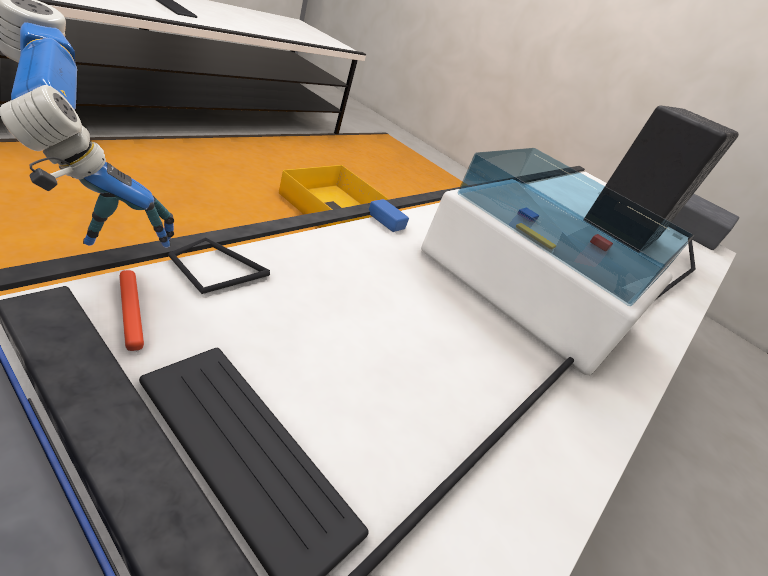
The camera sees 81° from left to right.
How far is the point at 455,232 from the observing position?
133.3 cm

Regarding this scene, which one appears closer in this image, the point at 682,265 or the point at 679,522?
the point at 679,522

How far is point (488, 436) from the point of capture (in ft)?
2.937

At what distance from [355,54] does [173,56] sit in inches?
58.51

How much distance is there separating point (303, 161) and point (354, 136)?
1.068 m

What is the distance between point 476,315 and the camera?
125.8 cm

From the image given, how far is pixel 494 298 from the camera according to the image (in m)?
1.303

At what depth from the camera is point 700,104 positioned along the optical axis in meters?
3.423

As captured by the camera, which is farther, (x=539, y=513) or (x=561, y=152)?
(x=561, y=152)

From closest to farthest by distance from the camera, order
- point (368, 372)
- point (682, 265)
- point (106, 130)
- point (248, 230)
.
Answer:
point (368, 372)
point (248, 230)
point (682, 265)
point (106, 130)

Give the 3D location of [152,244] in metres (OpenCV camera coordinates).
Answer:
(-0.538, -0.101, 1.043)

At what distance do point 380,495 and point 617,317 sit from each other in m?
0.720

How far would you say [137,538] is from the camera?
555 millimetres

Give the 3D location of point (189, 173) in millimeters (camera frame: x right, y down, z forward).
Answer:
(-1269, -747, 2928)

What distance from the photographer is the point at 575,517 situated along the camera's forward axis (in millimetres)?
833

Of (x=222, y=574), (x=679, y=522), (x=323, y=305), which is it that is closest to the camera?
(x=222, y=574)

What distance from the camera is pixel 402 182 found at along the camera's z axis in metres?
3.954

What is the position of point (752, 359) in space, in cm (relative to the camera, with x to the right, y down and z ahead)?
(277.4, 53.8, 337.8)

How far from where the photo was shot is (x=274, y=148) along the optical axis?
366.8 centimetres

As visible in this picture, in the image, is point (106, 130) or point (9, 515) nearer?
point (9, 515)

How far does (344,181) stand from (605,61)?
2.443 metres

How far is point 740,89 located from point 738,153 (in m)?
0.450

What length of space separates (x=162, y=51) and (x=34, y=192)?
5.041 feet
